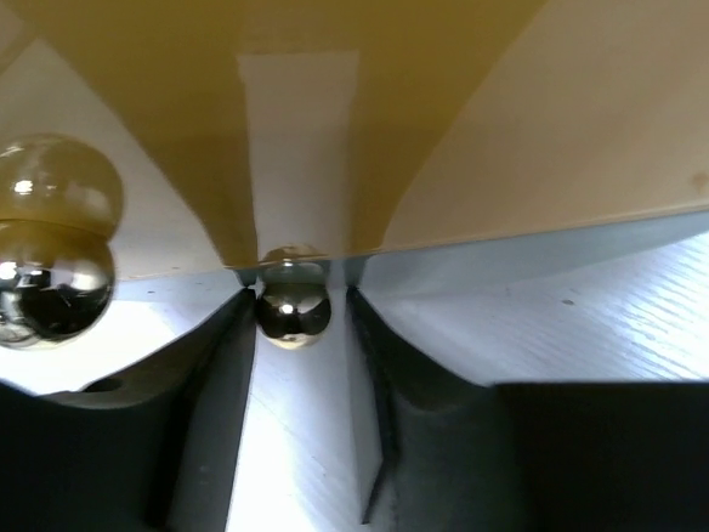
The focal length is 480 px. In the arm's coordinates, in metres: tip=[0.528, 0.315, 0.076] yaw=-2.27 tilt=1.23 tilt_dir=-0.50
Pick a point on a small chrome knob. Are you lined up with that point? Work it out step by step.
Small chrome knob: pixel (291, 315)
Going straight down, the gripper lands at: (300, 300)
Gap right in the image ≈ 0.005 m
Gap up in the image ≈ -0.006 m
Image right, in the arm's axes = (cos(yaw), sin(yaw)) = (cos(-2.27), sin(-2.27)) = (-0.644, -0.765)
Image up, in the arm's axes = (-sin(yaw), cos(yaw)) = (0.765, -0.644)
Move = gap right × image right + gap up × image up = 0.005 × (-0.644, -0.765) + (-0.006) × (0.765, -0.644) = (-0.008, 0.000) m
Target = tip + move = (0.528, 0.315) + (-0.008, 0.000) = (0.520, 0.315) m
Distance to move = √((-0.008)² + 0.000²) = 0.008 m
Lined up (within 0.02 m)? 0.008 < 0.02, so yes
